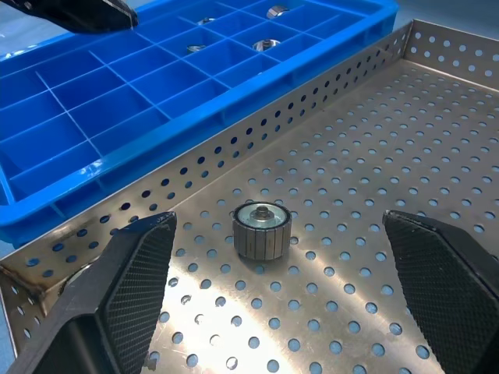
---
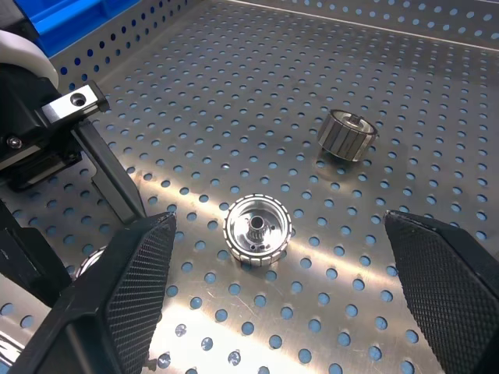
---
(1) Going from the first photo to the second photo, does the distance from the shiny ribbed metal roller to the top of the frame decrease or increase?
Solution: decrease
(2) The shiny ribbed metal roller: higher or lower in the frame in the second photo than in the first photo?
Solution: higher
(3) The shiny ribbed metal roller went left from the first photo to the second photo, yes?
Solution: no
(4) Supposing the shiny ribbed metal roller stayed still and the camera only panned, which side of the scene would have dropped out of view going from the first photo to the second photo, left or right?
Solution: right
